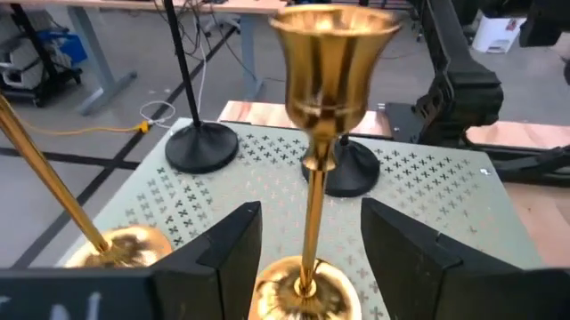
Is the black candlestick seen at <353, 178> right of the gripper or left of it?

Right, that's it.

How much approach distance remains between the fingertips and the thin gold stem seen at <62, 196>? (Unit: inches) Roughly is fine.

Still 1 in.

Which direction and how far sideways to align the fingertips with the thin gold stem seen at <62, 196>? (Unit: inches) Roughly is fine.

5 in left.

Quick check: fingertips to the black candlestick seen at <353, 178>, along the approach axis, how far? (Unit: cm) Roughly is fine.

12 cm.

